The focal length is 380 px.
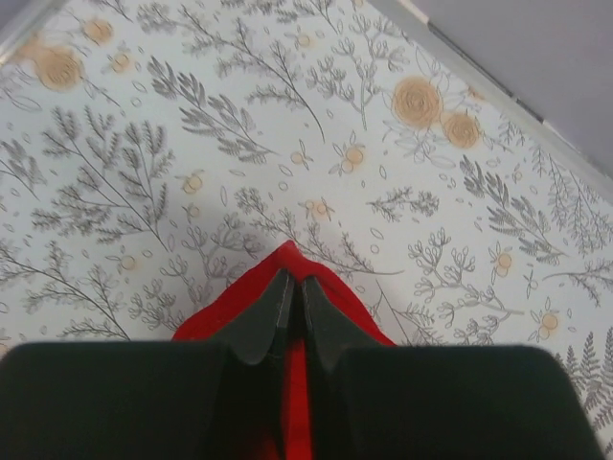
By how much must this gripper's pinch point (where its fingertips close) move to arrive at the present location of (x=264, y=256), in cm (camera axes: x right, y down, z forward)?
(-2.2, -0.2, 11.1)

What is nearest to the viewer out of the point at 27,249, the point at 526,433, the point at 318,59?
the point at 526,433

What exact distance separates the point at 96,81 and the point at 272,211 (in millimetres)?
151

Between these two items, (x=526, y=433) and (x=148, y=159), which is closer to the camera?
(x=526, y=433)

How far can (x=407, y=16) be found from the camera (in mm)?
292

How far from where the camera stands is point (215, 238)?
0.258m

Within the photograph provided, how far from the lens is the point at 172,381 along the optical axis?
3.3 centimetres

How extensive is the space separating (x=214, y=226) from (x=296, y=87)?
0.118 metres

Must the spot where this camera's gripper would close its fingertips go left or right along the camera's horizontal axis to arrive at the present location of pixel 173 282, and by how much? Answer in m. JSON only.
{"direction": "left", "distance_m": 0.083}

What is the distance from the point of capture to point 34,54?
254 mm

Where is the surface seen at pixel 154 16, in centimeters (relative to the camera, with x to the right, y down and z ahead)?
(-10.3, -15.5, 26.6)

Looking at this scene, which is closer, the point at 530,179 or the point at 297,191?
the point at 297,191

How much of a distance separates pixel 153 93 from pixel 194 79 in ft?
0.100

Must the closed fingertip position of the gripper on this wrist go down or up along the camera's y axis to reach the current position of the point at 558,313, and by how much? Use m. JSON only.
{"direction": "down", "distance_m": 0.043}

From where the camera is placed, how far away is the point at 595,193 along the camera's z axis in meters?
0.298

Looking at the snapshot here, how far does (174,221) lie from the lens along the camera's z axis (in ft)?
0.838

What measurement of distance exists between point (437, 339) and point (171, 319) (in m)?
0.187

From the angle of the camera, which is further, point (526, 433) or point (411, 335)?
point (411, 335)

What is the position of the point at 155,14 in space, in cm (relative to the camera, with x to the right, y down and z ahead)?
(-10.3, -15.7, 26.6)

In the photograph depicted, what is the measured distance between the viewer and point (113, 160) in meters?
0.254

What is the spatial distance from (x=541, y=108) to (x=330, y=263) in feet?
0.715

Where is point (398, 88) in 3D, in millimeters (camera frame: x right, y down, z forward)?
(76, -110, 284)

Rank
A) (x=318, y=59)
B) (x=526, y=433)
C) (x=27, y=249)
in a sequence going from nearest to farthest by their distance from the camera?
1. (x=526, y=433)
2. (x=27, y=249)
3. (x=318, y=59)

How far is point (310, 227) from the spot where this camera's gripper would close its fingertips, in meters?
0.120

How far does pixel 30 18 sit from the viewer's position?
0.848 feet

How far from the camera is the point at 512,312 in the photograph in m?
0.279
